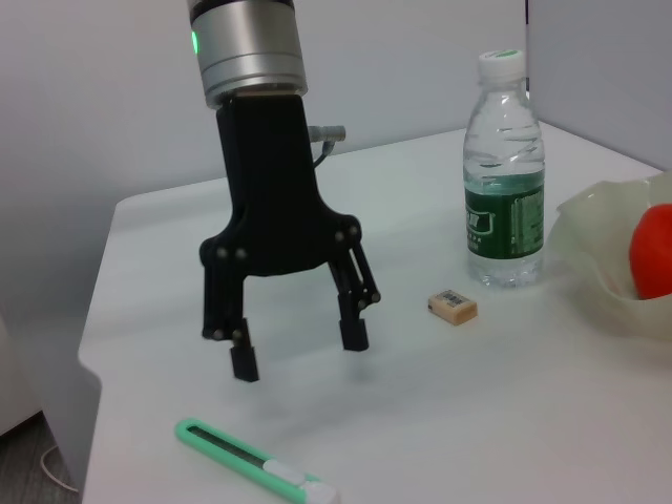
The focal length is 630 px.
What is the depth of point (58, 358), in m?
0.956
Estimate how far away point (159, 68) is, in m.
0.826
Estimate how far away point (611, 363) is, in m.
0.409
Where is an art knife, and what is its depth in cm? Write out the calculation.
Position in the image: (253, 455)
Endpoints: (249, 479), (263, 452)
Span in the image = √((263 - 249)² + (479 - 452)²) = 30 px
Actual span ≈ 1.7 cm
Distance = focal length × actual span / span in the image = 630 × 1.7 / 30 = 35.7 cm
